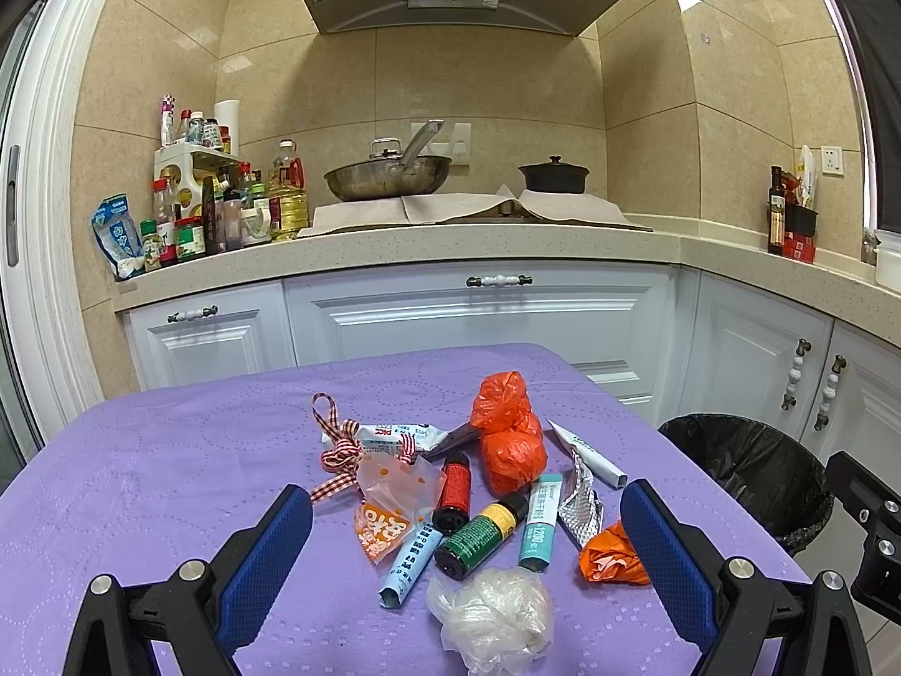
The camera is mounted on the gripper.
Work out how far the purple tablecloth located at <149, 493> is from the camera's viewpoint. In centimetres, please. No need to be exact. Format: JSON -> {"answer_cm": 24}
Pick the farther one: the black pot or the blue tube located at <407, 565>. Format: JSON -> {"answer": "black pot"}
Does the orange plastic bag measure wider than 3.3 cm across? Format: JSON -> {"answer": true}
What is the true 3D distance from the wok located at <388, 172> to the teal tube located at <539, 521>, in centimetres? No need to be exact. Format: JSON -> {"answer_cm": 76}
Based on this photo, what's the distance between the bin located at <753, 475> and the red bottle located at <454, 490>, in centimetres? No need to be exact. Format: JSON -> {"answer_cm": 49}
